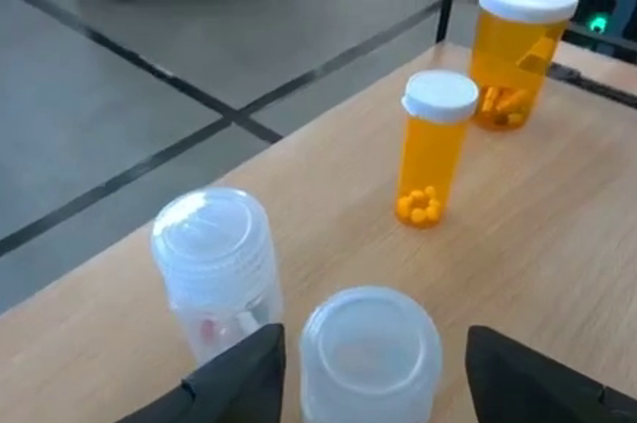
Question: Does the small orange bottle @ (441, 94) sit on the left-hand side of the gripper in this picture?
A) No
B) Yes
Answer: A

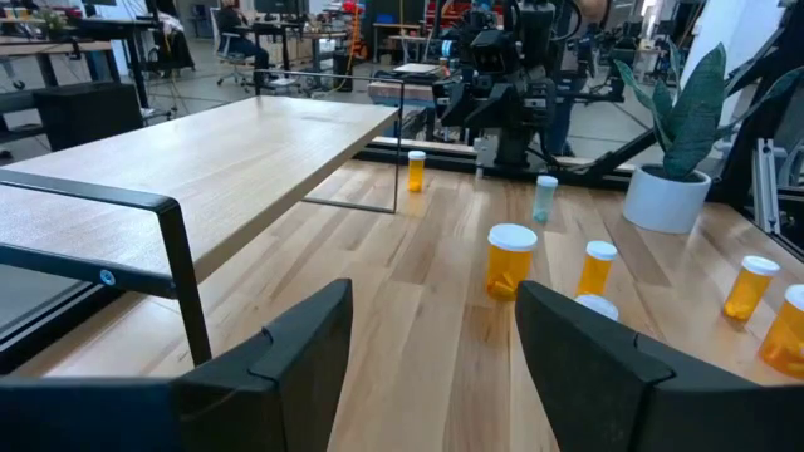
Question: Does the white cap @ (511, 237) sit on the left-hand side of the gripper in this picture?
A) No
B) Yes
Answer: A

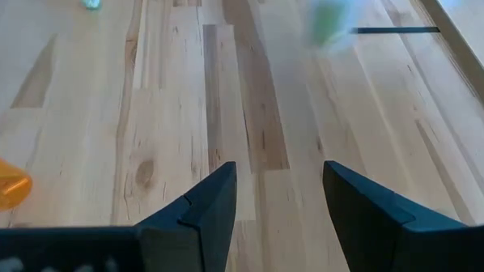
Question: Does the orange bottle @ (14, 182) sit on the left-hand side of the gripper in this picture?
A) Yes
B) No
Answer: A

